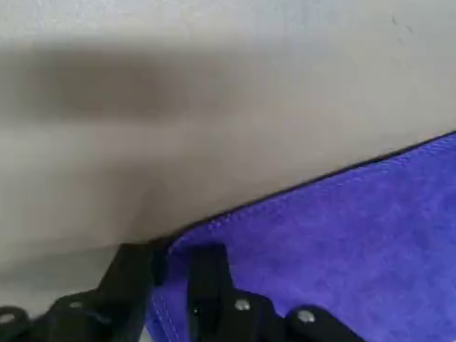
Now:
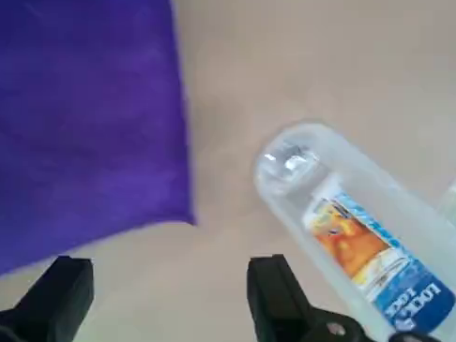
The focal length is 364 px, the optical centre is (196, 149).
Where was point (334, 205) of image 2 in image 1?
out of view
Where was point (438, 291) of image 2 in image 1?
out of view
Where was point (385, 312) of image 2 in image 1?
out of view
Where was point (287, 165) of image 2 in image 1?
out of view
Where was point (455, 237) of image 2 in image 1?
out of view
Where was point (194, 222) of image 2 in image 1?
out of view
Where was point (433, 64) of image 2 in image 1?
out of view
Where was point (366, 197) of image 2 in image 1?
out of view
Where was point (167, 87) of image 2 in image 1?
out of view
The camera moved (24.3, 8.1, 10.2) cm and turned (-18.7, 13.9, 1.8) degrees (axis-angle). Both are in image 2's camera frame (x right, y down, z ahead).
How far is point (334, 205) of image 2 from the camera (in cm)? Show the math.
Match in image 1: out of view, so can't triangulate
Depth ≈ 25.4 cm
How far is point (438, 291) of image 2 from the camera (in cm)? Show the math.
Match in image 1: out of view, so can't triangulate
Depth ≈ 19.4 cm
